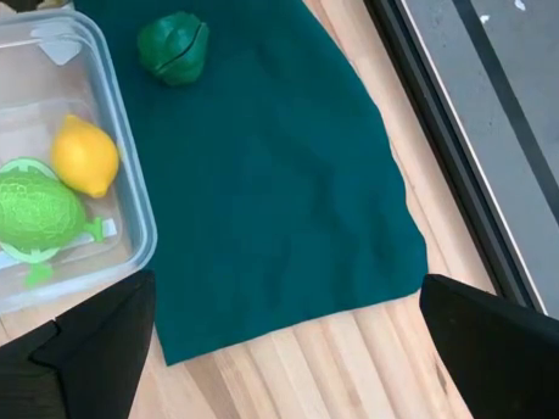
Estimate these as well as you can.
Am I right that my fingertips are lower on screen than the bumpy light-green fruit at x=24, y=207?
Yes.
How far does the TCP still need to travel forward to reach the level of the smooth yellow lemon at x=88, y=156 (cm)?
About 16.3 centimetres along the axis.
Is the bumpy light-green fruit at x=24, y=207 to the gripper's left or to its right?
Left.
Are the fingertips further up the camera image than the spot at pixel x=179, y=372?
Yes.
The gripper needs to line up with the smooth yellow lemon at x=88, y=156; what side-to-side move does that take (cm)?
11.6 centimetres to the left.
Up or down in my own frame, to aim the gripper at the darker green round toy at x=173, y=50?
The gripper should go up.
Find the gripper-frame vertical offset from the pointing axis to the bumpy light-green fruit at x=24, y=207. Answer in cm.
It's 2.1 centimetres down.
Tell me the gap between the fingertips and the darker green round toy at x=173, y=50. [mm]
Close to 231 millimetres.
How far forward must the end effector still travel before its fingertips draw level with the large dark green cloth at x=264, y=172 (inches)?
That'd be 8.6 inches.
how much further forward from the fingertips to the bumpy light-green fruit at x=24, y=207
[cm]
13.3 centimetres in the pointing direction.
